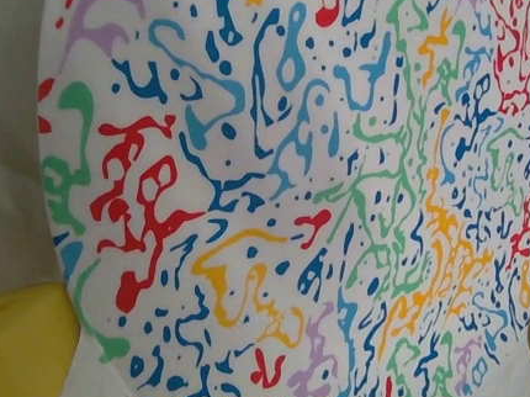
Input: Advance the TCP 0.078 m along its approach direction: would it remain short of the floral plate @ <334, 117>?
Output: no
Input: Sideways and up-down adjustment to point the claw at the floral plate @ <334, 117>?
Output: right by 0.008 m and up by 0.017 m
